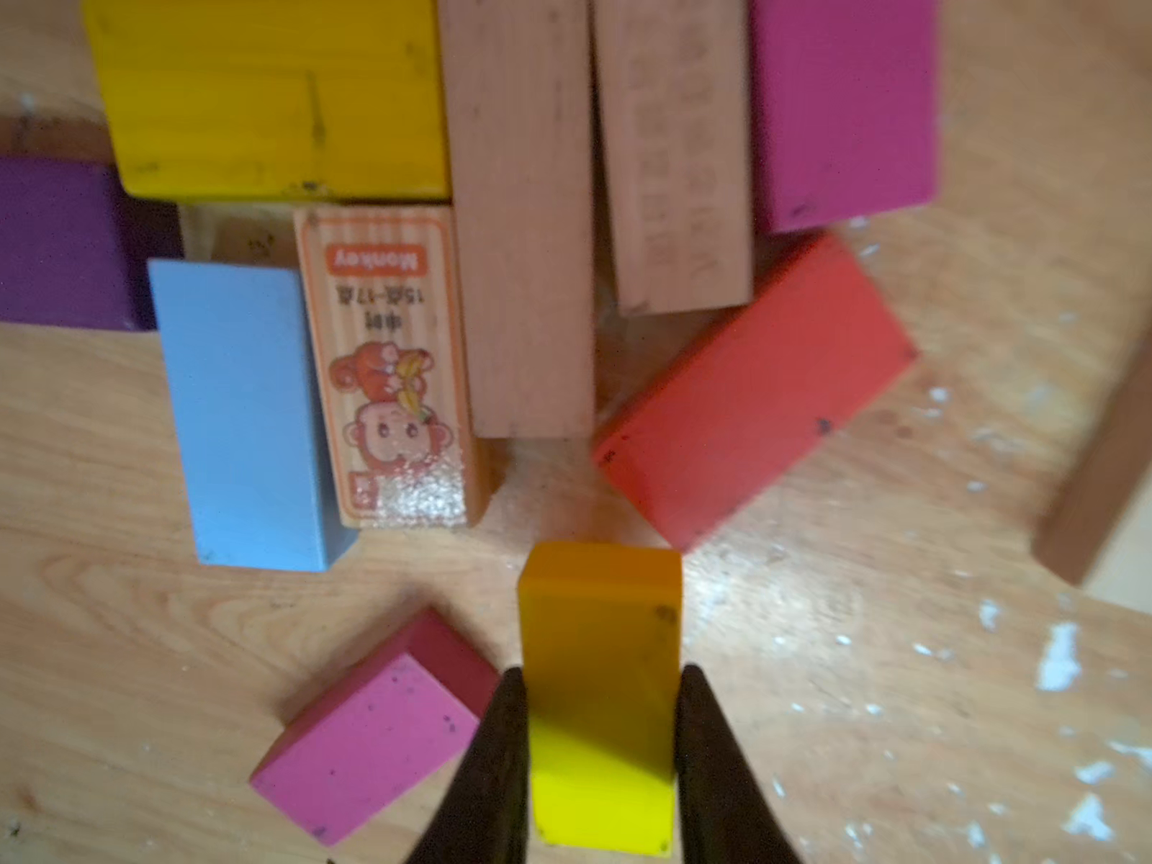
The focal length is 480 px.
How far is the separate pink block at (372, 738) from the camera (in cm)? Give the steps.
Physical size ≈ 6.3 cm
Edge pixels: (285, 815), (477, 648)
Apparent size = √((477 - 285)² + (815 - 648)²) = 254 px
Distance = focal length · physical size / apparent size = 480 · 6.3 / 254 = 11.9 cm
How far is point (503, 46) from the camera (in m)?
0.081
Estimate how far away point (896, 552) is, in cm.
11.9
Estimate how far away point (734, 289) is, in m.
0.091
